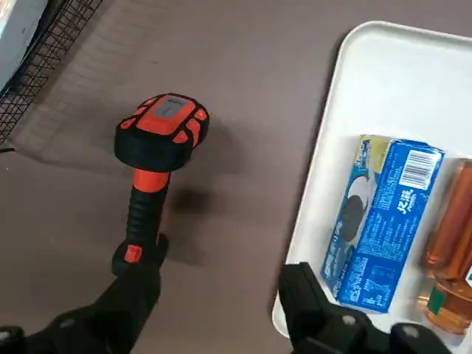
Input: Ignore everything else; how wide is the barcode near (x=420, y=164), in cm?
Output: 2.6
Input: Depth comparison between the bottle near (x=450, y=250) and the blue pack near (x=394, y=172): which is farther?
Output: bottle
